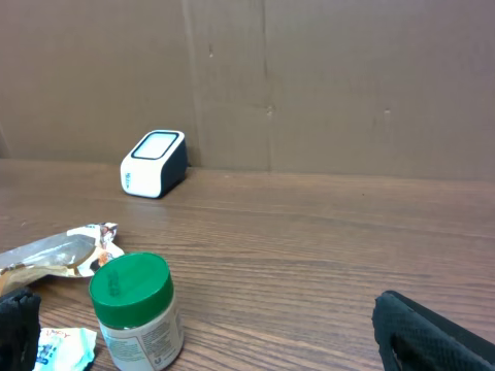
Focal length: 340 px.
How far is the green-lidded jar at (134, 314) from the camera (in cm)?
26.2
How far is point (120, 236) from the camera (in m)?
0.49
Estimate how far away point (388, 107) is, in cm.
53.1
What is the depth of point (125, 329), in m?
0.25
